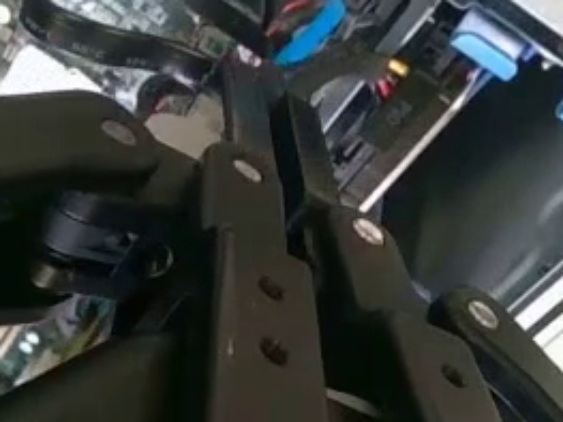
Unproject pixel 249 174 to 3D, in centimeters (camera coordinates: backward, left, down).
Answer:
(-11.9, 0.5, -0.5)

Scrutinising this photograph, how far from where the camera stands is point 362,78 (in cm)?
20.5

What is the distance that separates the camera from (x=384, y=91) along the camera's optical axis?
8.27 inches

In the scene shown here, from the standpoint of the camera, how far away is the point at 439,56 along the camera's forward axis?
210mm

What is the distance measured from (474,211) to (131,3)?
0.549 feet

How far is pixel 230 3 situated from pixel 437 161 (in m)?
0.107

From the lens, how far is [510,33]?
0.199m

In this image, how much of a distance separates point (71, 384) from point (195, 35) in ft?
0.957

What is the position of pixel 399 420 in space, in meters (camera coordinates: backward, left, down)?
(-0.092, -0.012, 0.022)

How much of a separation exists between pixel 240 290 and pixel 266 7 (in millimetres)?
269

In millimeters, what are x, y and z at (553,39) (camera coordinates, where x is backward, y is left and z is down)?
(-199, -63, -40)

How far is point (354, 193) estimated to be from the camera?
0.770ft

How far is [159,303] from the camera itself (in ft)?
0.344

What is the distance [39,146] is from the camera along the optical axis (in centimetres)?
10.0

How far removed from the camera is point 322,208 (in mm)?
133

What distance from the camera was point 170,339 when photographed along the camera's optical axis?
9.1 cm

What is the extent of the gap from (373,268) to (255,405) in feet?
0.153
